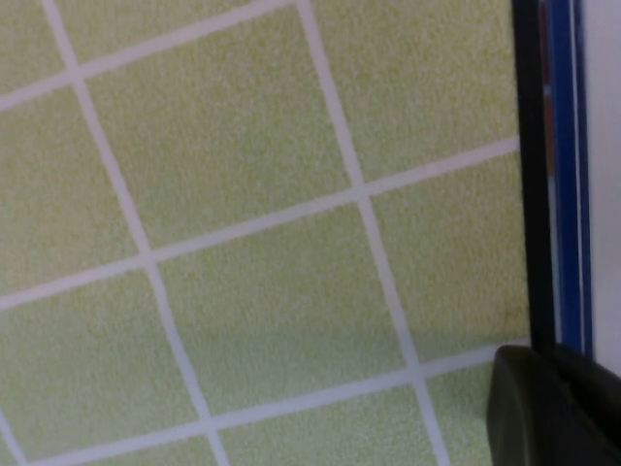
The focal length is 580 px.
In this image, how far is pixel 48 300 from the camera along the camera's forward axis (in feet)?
0.49

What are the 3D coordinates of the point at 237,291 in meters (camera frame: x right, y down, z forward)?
(-0.017, 0.012, 0.143)

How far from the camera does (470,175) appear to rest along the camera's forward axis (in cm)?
13.1

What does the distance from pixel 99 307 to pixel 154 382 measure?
0.078ft

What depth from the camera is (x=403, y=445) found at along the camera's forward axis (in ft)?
0.48

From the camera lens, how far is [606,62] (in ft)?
0.42

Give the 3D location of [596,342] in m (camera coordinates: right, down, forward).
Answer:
(0.068, 0.024, 0.139)

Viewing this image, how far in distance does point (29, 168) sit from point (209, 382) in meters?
0.07

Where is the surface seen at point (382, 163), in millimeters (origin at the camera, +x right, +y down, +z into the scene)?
(17, -18, 133)

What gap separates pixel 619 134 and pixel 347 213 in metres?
0.06

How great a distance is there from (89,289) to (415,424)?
88mm

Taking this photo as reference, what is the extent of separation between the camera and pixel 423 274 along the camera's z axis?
0.447 ft

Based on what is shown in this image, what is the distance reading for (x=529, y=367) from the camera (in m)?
0.10

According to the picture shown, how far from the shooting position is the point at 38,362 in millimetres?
154

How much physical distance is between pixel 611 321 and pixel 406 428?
0.179 ft

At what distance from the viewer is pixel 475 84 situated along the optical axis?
127 millimetres

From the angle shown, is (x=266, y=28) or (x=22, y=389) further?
(x=22, y=389)

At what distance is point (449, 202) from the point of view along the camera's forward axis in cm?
13.2

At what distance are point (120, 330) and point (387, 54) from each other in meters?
0.09
